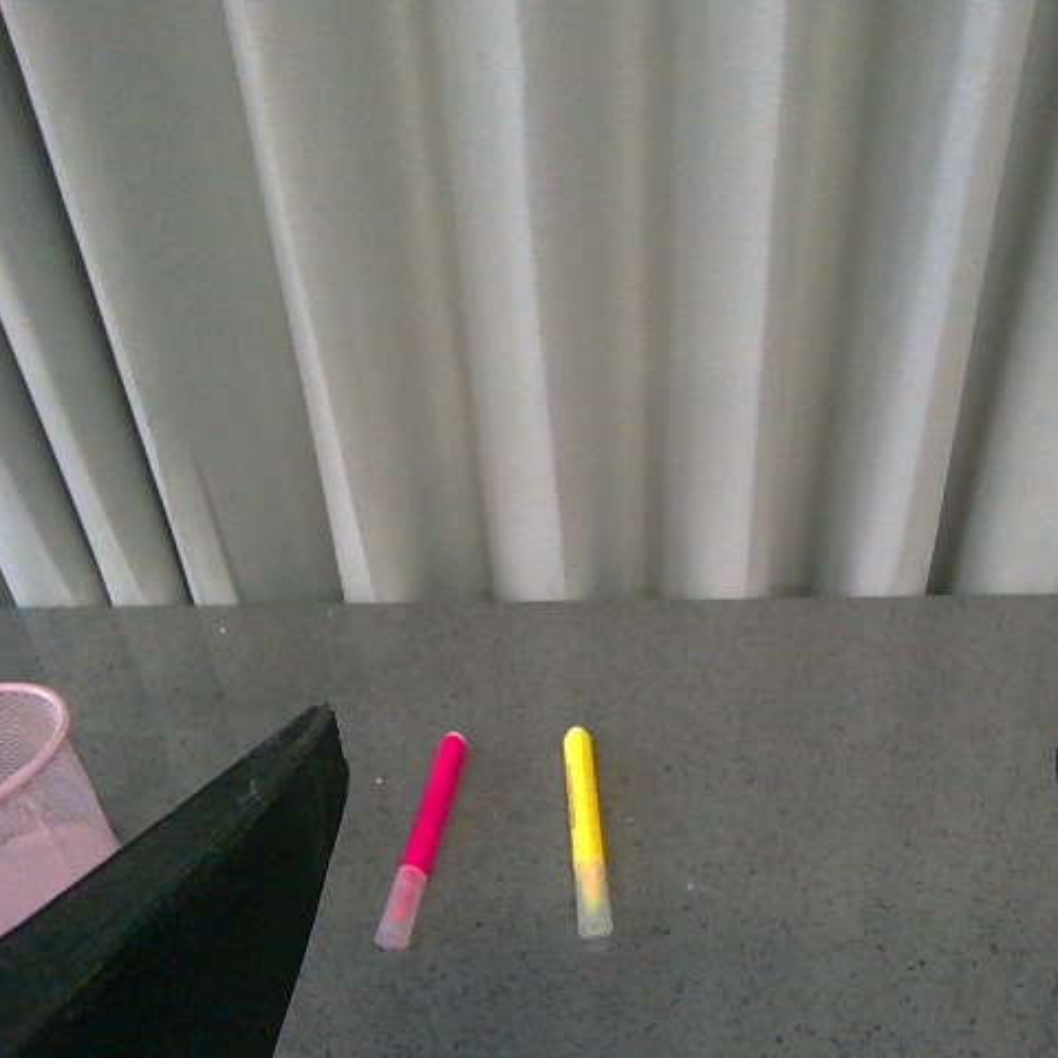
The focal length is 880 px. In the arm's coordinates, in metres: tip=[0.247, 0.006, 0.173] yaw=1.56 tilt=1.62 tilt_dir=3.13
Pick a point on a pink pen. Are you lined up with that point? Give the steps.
Pink pen: pixel (400, 915)
Spot straight below the gripper: below the image
Gap right in the image ≈ -0.119 m
Gap up in the image ≈ 0.207 m
Image right, in the arm's axes = (cos(yaw), sin(yaw)) = (cos(1.56), sin(1.56)) = (0.011, 1.000)
Image up, in the arm's axes = (-sin(yaw), cos(yaw)) = (-1.000, 0.011)
Move = gap right × image right + gap up × image up = -0.119 × (0.011, 1.000) + 0.207 × (-1.000, 0.011) = (-0.208, -0.117) m
New position = tip + move = (0.247, 0.006) + (-0.208, -0.117) = (0.039, -0.111) m
Distance to move = √((-0.208)² + (-0.117)²) = 0.239 m
Lined up (within 0.02 m)? 0.239 ≥ 0.02, so no
